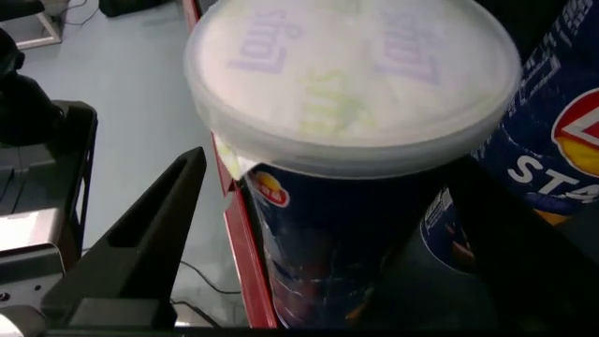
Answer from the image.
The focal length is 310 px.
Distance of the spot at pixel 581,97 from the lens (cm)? 11.2cm
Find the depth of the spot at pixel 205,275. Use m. 1.205m
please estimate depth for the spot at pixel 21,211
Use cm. 38.9cm
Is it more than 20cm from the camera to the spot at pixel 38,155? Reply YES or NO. YES
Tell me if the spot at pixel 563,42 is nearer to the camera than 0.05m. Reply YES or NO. NO
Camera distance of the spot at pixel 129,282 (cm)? 7.1cm
